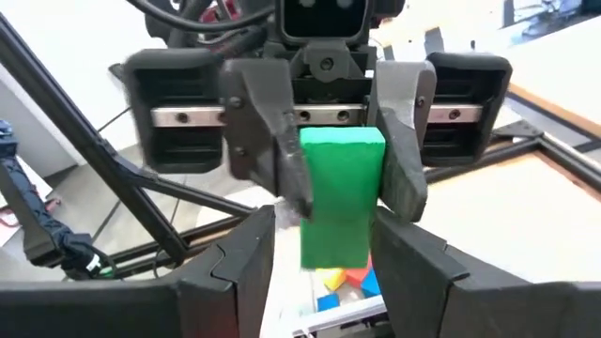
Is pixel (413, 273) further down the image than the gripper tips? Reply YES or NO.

YES.

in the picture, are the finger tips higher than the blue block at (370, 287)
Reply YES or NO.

YES.

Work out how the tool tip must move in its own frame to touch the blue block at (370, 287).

9.1 centimeters to the right; 25.0 centimeters down; 24.8 centimeters forward.

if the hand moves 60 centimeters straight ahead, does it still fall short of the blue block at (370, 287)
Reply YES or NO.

NO.

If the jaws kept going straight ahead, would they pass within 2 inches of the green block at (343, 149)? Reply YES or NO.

YES.

